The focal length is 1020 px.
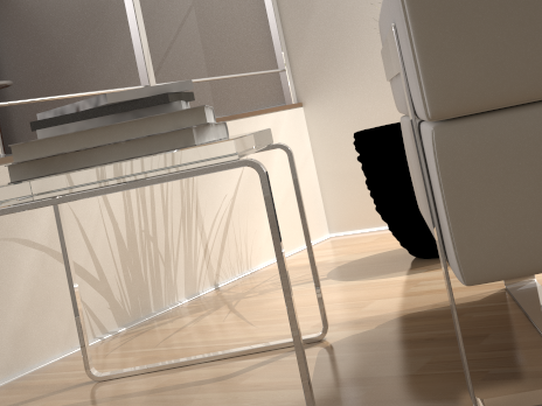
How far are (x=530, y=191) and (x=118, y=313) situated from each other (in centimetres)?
149

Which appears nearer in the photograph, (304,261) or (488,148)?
(488,148)

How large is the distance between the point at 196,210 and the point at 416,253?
60cm

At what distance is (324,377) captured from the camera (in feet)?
5.45

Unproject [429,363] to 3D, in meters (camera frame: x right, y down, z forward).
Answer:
(0.24, 0.24, 1.62)

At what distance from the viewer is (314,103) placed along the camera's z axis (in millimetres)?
3340

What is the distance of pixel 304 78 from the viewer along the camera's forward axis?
132 inches

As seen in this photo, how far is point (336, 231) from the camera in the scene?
3.38 m

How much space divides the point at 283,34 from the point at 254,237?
0.75 metres

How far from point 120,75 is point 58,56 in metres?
0.30

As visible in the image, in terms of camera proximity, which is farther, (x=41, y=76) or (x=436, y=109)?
(x=41, y=76)

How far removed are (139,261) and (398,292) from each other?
26.5 inches

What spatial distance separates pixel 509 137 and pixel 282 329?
104cm

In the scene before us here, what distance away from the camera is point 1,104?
2.24 metres

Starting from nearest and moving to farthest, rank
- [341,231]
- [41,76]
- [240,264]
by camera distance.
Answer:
[240,264], [341,231], [41,76]

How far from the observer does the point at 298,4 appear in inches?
130

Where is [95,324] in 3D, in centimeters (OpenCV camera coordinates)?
(-40, 27, 238)

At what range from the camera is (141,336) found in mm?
2329

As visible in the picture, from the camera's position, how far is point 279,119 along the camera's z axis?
3.22 metres

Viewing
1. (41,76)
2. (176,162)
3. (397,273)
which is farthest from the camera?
(41,76)

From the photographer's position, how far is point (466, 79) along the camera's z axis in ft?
3.71

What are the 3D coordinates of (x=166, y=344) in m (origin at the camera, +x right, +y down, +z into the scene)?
(-0.22, 0.29, 2.18)

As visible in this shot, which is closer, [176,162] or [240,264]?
[176,162]
